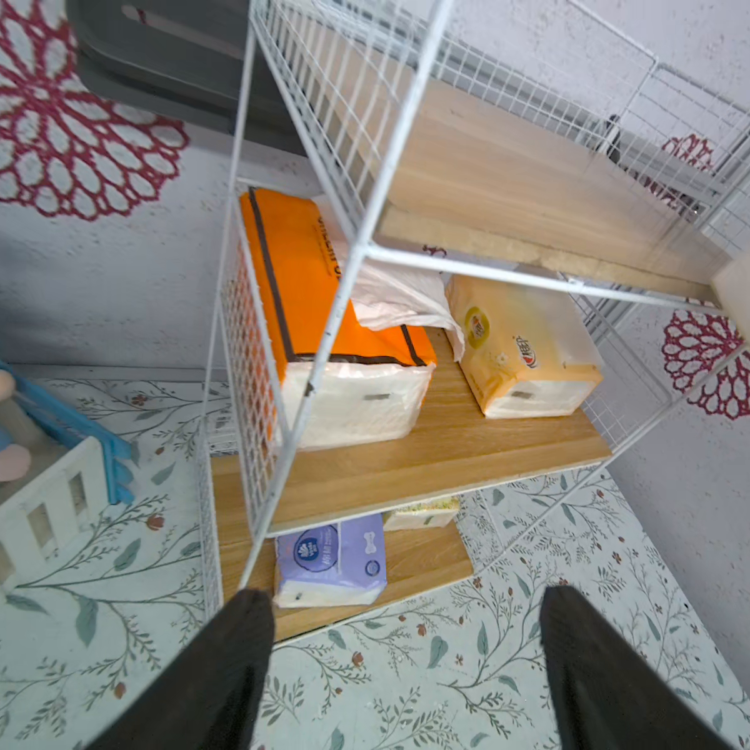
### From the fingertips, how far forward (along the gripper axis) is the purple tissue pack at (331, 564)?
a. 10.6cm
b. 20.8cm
b

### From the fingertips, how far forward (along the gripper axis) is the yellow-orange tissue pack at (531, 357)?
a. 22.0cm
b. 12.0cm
a

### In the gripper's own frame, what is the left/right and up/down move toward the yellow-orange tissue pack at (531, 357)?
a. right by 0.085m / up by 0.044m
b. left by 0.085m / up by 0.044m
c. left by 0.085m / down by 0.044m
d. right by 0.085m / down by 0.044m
d

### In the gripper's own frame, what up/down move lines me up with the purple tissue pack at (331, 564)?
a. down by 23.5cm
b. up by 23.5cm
a

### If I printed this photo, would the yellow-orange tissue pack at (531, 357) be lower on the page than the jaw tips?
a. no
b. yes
a

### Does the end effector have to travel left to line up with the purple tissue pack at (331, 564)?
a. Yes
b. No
a

